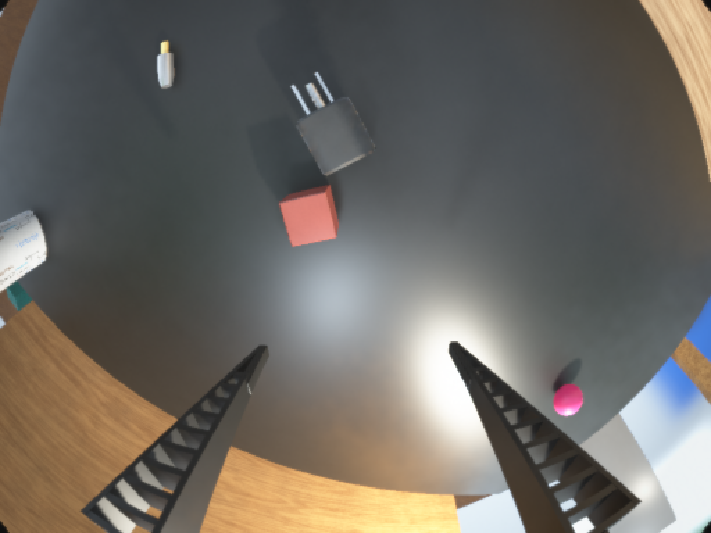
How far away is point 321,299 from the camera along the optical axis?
187 mm

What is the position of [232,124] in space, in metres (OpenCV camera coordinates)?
(-0.073, -0.085, 0.135)

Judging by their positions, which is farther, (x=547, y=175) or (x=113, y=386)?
(x=113, y=386)

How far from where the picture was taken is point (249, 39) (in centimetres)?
11.2

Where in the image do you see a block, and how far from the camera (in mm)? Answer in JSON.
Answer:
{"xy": [310, 215], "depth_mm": 136}

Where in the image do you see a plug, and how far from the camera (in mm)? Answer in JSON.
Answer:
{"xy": [332, 131], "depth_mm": 109}

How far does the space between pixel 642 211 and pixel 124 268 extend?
1.573 ft

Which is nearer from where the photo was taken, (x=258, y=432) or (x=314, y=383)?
(x=314, y=383)

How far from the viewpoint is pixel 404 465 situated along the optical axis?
0.313 meters

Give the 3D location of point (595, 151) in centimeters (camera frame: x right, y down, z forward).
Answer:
(18.0, -8.6, 13.5)

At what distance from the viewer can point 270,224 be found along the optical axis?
163mm

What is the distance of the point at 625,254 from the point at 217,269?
14.24 inches

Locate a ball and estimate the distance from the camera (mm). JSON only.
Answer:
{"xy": [568, 400], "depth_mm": 219}

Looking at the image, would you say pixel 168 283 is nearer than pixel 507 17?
No

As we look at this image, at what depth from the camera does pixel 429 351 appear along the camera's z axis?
21.0cm

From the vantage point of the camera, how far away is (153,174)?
0.145 metres

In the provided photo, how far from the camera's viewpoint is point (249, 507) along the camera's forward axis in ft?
1.083

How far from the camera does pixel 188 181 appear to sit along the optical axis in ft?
0.490

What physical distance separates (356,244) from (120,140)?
19.5 cm

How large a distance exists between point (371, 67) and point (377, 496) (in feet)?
2.478
